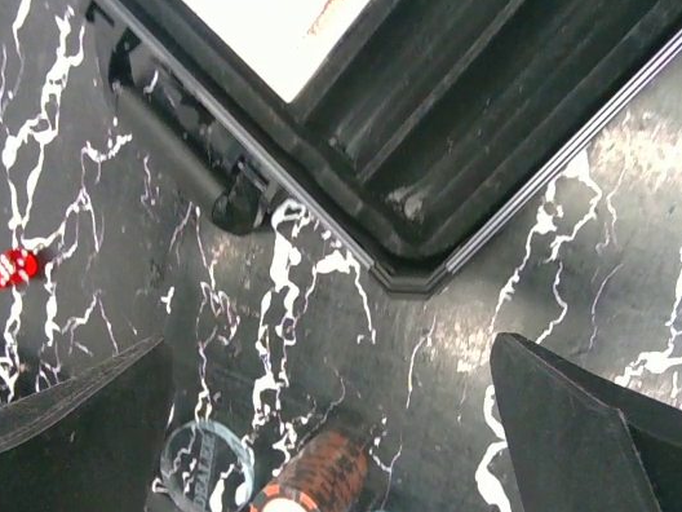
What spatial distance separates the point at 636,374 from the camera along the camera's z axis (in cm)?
25.6

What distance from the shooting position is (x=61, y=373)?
390 mm

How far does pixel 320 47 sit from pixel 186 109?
79mm

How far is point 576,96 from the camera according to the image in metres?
0.221

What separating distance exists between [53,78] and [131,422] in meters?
0.325

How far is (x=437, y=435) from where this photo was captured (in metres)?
0.294

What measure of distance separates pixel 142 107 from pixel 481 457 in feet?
0.866

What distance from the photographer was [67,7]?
35.5 centimetres

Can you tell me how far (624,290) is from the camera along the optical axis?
25.5cm

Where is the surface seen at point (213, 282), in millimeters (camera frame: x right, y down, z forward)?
(-76, 16, 336)

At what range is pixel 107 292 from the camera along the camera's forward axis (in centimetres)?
36.6

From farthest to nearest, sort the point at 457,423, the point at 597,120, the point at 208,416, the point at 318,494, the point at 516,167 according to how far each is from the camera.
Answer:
the point at 208,416 > the point at 457,423 > the point at 318,494 > the point at 516,167 > the point at 597,120

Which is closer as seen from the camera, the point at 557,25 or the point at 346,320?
the point at 557,25

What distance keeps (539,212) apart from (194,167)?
7.14 inches

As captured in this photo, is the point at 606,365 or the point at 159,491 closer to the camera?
the point at 606,365

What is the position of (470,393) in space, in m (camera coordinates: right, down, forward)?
(0.067, 0.071, 0.286)

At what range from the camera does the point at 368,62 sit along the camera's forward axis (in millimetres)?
267

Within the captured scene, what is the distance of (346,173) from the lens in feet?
0.866

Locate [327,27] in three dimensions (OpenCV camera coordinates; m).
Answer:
(-0.006, -0.106, 0.262)

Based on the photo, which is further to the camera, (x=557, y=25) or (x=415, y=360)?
(x=415, y=360)

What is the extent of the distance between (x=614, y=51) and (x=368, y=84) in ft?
0.352

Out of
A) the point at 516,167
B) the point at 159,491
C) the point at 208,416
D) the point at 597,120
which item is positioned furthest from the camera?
the point at 159,491

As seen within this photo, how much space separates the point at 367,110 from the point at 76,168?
0.207 m
